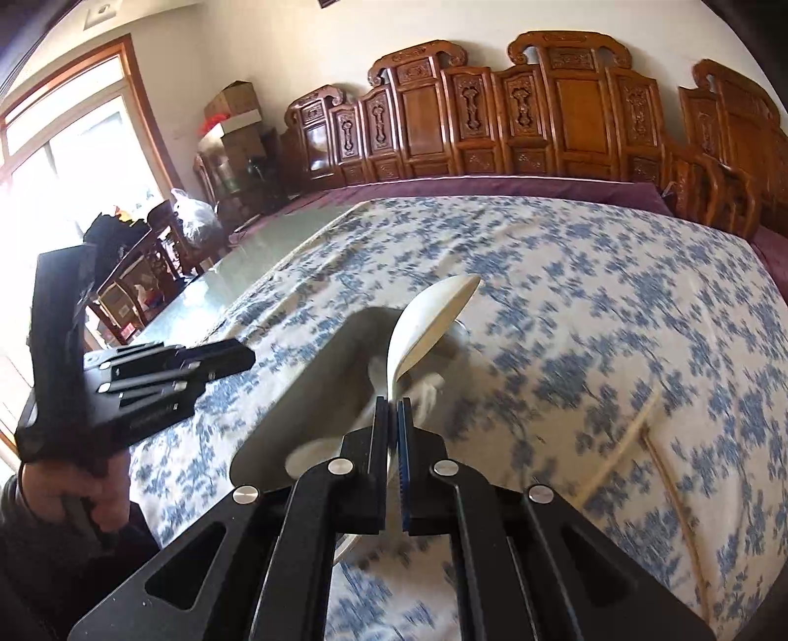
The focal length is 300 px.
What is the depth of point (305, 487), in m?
0.068
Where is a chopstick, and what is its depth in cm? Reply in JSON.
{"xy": [641, 424], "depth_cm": 17.6}
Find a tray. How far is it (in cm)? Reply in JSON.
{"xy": [315, 389], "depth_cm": 26.9}
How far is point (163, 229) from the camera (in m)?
0.963
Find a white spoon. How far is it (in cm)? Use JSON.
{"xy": [428, 325], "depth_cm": 12.5}
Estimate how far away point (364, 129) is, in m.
1.315
